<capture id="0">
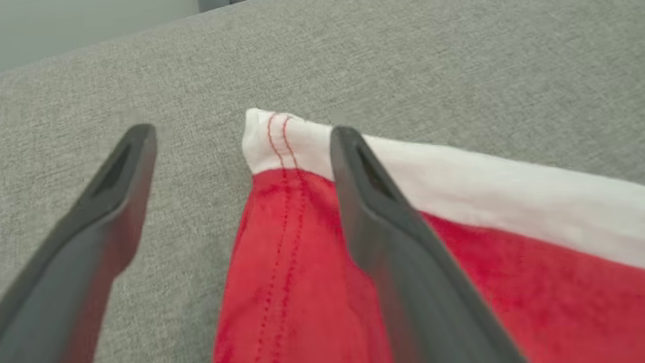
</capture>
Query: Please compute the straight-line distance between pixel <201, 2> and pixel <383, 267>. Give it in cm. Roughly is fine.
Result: 51cm.
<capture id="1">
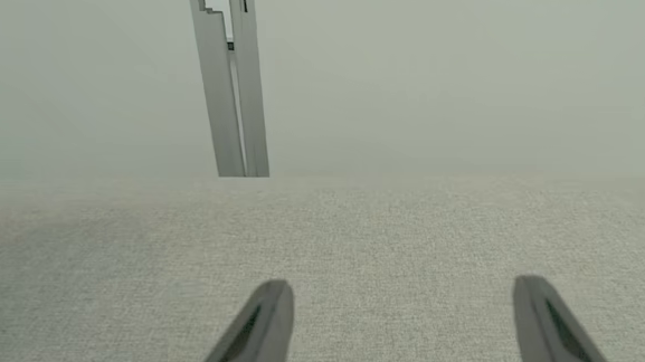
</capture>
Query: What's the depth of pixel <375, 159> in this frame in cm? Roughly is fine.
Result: 81cm.
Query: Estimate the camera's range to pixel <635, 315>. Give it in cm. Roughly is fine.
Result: 30cm.
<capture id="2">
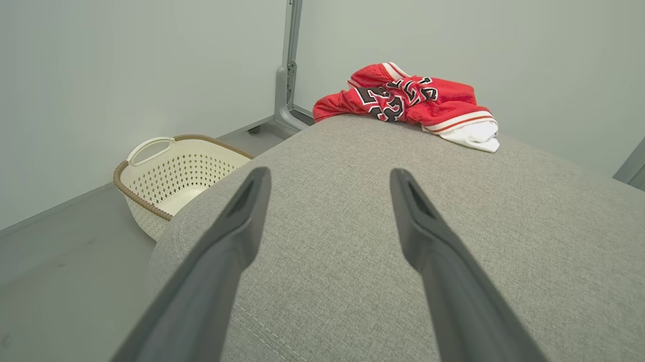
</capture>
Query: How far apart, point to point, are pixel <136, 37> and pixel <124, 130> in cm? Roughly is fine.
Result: 19cm.
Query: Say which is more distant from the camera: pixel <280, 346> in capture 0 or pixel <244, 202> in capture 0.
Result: Pixel <244, 202> in capture 0.
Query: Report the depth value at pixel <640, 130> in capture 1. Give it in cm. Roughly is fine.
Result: 76cm.
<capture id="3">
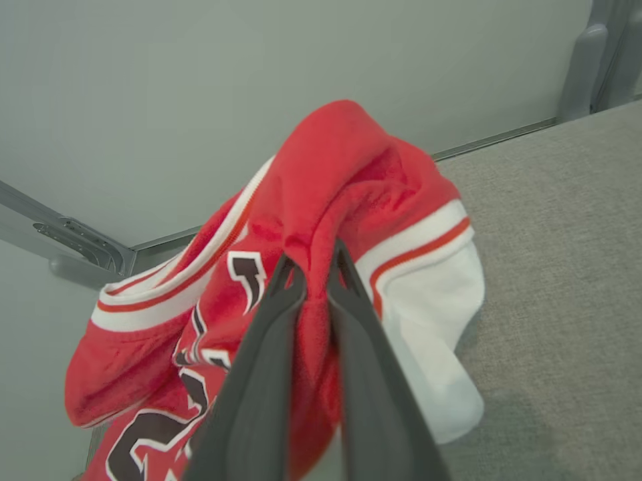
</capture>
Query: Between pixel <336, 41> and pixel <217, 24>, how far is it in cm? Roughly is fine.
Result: 14cm.
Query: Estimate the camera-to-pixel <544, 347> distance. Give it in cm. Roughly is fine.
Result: 17cm.
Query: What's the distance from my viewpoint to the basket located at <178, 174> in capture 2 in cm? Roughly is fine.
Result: 74cm.
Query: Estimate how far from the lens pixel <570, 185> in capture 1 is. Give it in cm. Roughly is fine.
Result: 47cm.
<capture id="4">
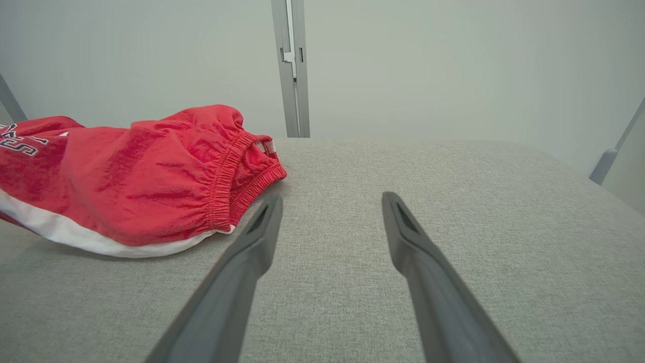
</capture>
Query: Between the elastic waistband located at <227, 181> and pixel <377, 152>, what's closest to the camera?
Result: The elastic waistband located at <227, 181>.
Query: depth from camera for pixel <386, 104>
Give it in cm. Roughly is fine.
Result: 72cm.
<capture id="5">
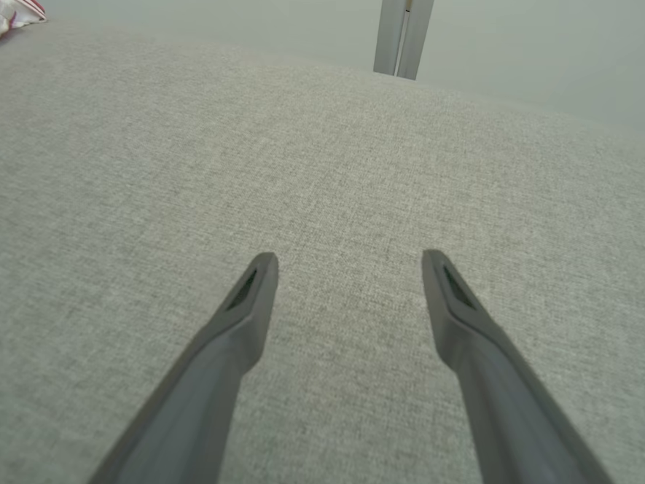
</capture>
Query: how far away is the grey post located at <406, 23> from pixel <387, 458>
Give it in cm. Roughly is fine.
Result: 60cm.
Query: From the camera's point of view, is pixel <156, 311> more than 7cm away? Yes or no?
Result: Yes.
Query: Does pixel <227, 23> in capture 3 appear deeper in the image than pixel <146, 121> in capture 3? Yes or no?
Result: No.
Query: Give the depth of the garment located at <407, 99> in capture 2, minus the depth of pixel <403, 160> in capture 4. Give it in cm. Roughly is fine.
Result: 7cm.
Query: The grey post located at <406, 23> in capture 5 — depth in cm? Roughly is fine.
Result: 54cm.
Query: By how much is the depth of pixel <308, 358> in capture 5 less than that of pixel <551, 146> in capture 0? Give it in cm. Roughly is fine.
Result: 7cm.
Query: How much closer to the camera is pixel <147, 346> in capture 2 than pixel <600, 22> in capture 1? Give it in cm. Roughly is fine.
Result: 65cm.
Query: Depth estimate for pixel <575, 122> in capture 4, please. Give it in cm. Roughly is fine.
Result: 70cm.
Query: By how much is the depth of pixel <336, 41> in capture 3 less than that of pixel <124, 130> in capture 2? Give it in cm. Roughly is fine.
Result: 22cm.
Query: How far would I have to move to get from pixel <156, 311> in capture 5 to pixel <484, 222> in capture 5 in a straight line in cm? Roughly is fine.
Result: 14cm.
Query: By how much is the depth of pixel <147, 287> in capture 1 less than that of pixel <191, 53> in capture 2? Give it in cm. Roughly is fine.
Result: 33cm.
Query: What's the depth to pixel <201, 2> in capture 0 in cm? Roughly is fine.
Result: 51cm.
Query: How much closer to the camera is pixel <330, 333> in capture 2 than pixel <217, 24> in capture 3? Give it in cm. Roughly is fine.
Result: 15cm.
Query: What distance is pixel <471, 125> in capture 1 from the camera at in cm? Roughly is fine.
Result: 77cm.
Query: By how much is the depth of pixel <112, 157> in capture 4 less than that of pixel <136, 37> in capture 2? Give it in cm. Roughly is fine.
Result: 32cm.
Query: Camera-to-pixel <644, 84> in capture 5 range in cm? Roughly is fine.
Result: 48cm.
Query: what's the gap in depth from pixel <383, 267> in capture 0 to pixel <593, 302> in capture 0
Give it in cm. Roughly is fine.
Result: 6cm.
